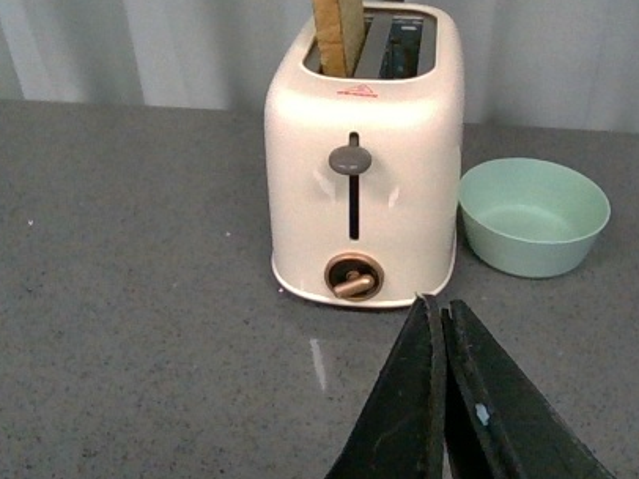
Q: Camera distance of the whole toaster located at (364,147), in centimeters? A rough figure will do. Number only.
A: 37
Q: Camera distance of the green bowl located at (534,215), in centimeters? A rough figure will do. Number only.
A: 55
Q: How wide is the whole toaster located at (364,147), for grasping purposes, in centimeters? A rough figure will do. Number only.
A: 12
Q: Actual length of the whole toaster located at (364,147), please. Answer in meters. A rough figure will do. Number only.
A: 0.19
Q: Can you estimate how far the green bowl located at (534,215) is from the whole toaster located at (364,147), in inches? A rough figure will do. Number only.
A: 9
